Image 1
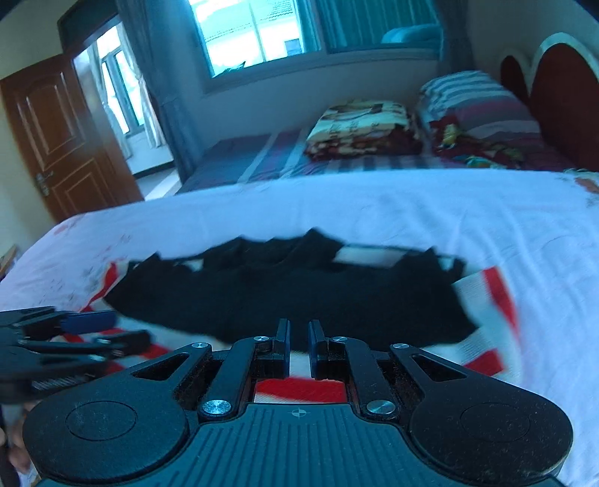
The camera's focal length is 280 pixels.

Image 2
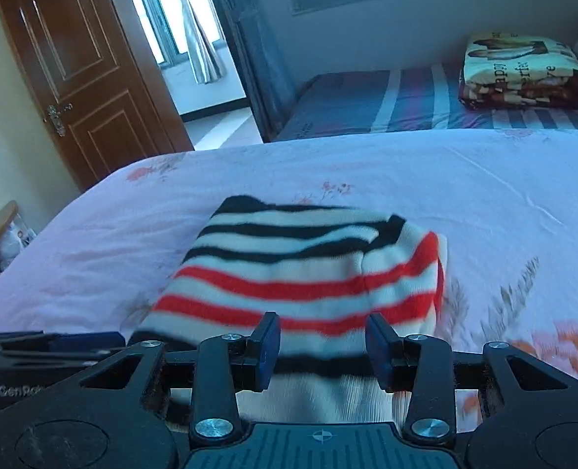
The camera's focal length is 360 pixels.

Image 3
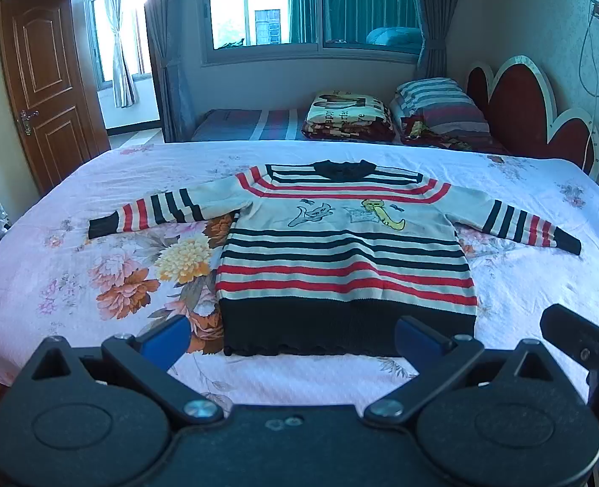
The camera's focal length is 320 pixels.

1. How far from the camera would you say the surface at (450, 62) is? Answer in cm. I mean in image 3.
189.9 cm
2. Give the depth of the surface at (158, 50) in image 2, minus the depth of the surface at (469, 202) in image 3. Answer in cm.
301.5 cm
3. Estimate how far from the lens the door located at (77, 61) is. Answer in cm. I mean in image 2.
178.8 cm
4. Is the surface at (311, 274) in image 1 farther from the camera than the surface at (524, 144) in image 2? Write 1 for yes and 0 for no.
0
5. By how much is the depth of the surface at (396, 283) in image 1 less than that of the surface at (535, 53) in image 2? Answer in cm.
75.7 cm
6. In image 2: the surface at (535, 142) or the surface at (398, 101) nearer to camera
the surface at (535, 142)
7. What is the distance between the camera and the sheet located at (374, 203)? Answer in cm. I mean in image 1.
34.4 cm
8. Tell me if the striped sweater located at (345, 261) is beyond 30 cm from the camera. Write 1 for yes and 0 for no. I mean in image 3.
1
